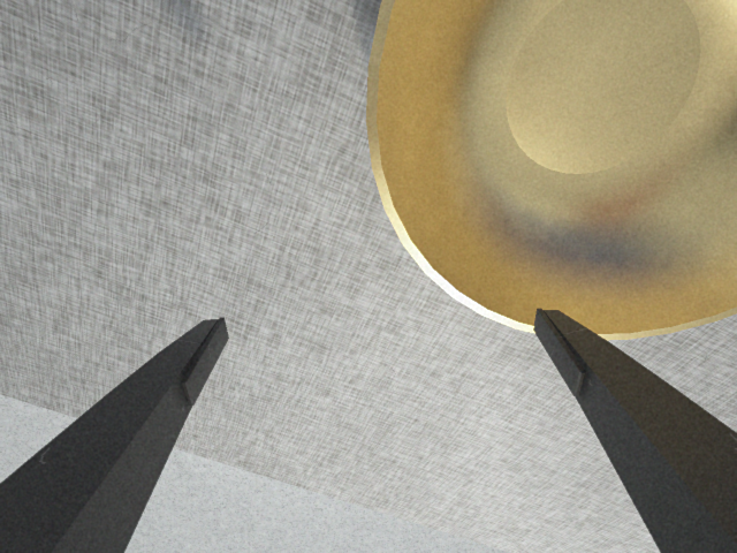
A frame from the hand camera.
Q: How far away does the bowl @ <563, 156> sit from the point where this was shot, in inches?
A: Around 6 inches.
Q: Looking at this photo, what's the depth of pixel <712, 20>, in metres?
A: Around 0.13 metres.
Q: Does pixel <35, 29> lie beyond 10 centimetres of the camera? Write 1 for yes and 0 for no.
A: 1
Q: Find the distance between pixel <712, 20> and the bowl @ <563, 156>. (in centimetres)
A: Around 6 centimetres.
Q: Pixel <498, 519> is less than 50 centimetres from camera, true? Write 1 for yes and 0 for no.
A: 1
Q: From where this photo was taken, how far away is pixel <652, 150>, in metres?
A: Around 0.16 metres.
